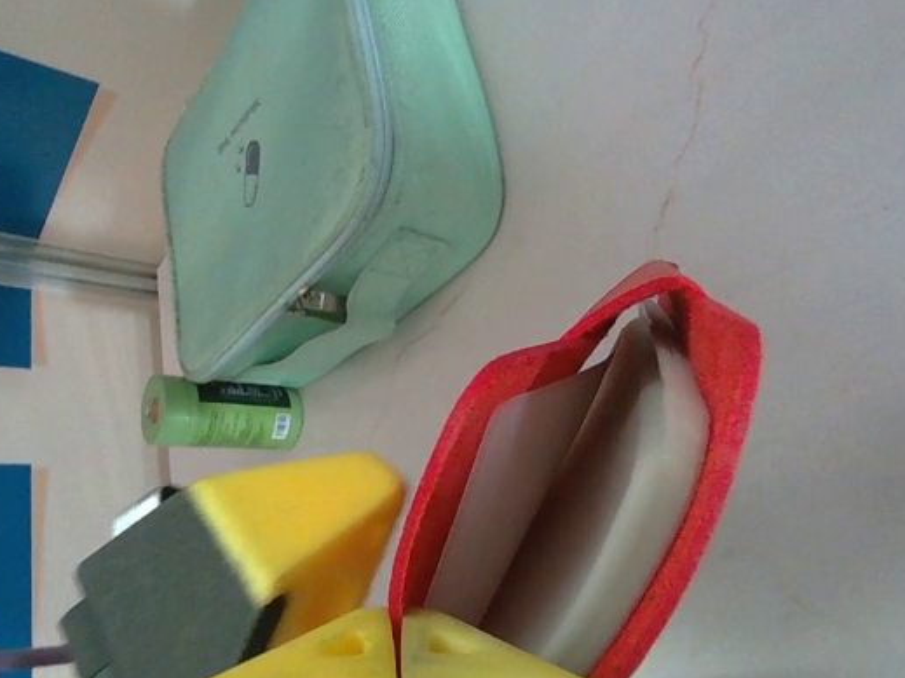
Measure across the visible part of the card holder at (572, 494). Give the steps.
Physical size ≈ 4.3 cm
Edge pixels: (452, 412), (719, 514)
Apparent size = √((719 - 452)² + (514 - 412)²) = 286 px
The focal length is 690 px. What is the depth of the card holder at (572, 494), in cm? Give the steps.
Depth = focal length × physical size / apparent size = 690 × 4.3 / 286 = 10.4 cm
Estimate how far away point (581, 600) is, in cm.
10.3
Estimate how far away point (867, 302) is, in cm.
22.6
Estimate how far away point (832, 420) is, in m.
0.23
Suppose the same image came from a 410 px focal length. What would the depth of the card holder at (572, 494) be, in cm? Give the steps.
Depth = focal length × physical size / apparent size = 410 × 4.3 / 286 = 6.2 cm
